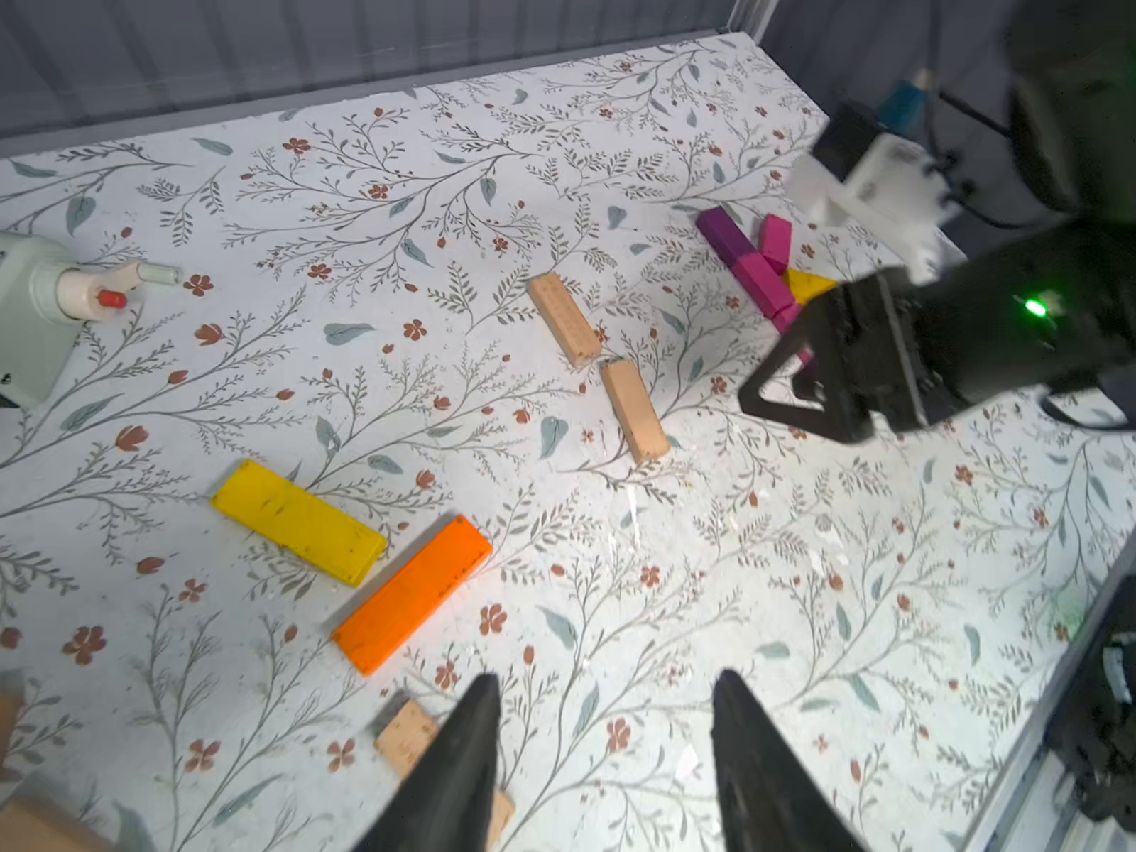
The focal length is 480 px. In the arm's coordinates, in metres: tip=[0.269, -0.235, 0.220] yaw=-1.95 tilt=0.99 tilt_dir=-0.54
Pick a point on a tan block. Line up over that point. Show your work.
Tan block: at (407, 730)
Where the gripper would land: (516, 699)
Error right in the picture ≈ -0.055 m
Error up in the picture ≈ -0.013 m
Picture right, in the arm's axes = (cos(yaw), sin(yaw)) = (cos(-1.95), sin(-1.95)) = (-0.370, -0.929)
Picture up, in the arm's axes = (-sin(yaw), cos(yaw)) = (0.929, -0.370)
Move = error right × picture right + error up × picture up = -0.055 × (-0.370, -0.929) + (-0.013) × (0.929, -0.370) = (0.008, 0.056) m
New position = tip + move = (0.269, -0.235) + (0.008, 0.056) = (0.277, -0.179) m
Distance to move = √(0.008² + 0.056²) = 0.057 m
Already lined up (within 0.02 m)? 0.057 ≥ 0.02, so no
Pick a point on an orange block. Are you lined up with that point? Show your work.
Orange block: at (412, 594)
Where the gripper would land: (516, 699)
Error right in the picture ≈ -0.062 m
Error up in the picture ≈ 0.048 m
Picture right, in the arm's axes = (cos(yaw), sin(yaw)) = (cos(-1.95), sin(-1.95)) = (-0.370, -0.929)
Picture up, in the arm's axes = (-sin(yaw), cos(yaw)) = (0.929, -0.370)
Move = error right × picture right + error up × picture up = -0.062 × (-0.370, -0.929) + 0.048 × (0.929, -0.370) = (0.068, 0.040) m
New position = tip + move = (0.269, -0.235) + (0.068, 0.040) = (0.337, -0.195) m
Distance to move = √(0.068² + 0.040²) = 0.079 m
Lined up (within 0.02 m)? 0.079 ≥ 0.02, so no
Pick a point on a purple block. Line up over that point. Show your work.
Purple block: at (722, 228)
Where the gripper would land: (516, 699)
Error right in the picture ≈ 0.162 m
Error up in the picture ≈ 0.368 m
Picture right, in the arm's axes = (cos(yaw), sin(yaw)) = (cos(-1.95), sin(-1.95)) = (-0.370, -0.929)
Picture up, in the arm's axes = (-sin(yaw), cos(yaw)) = (0.929, -0.370)
Move = error right × picture right + error up × picture up = 0.162 × (-0.370, -0.929) + 0.368 × (0.929, -0.370) = (0.282, -0.287) m
New position = tip + move = (0.269, -0.235) + (0.282, -0.287) = (0.551, -0.522) m
Distance to move = √(0.282² + (-0.287)²) = 0.402 m
Already lined up (within 0.02 m)? 0.402 ≥ 0.02, so no
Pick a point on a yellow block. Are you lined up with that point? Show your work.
Yellow block: at (297, 520)
Where the gripper would land: (516, 699)
Error right in the picture ≈ -0.129 m
Error up in the picture ≈ 0.082 m
Picture right, in the arm's axes = (cos(yaw), sin(yaw)) = (cos(-1.95), sin(-1.95)) = (-0.370, -0.929)
Picture up, in the arm's axes = (-sin(yaw), cos(yaw)) = (0.929, -0.370)
Move = error right × picture right + error up × picture up = -0.129 × (-0.370, -0.929) + 0.082 × (0.929, -0.370) = (0.124, 0.090) m
New position = tip + move = (0.269, -0.235) + (0.124, 0.090) = (0.393, -0.145) m
Distance to move = √(0.124² + 0.090²) = 0.153 m
Lined up (within 0.02 m)? 0.153 ≥ 0.02, so no
